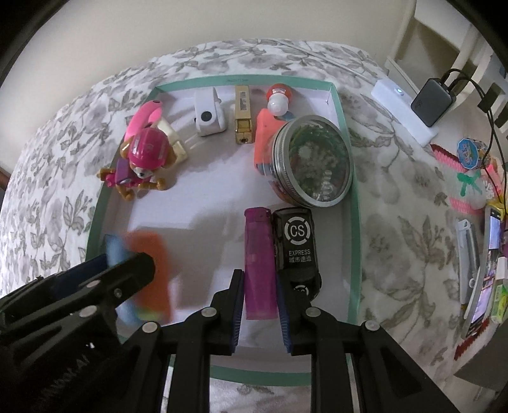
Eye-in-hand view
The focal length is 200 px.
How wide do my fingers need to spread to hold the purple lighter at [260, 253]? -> 19mm.
